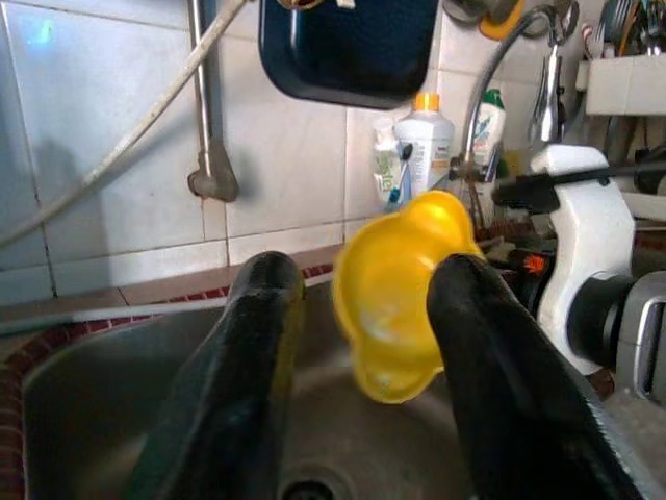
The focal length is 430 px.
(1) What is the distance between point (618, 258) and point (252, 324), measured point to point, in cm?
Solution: 19.9 cm.
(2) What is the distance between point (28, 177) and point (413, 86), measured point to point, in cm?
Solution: 49.4 cm.
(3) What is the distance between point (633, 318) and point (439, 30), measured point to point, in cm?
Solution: 63.0 cm.
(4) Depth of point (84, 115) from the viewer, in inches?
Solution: 16.1 in.
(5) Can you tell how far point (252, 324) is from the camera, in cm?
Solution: 7.0 cm.
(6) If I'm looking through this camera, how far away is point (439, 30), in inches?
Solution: 26.4 in.
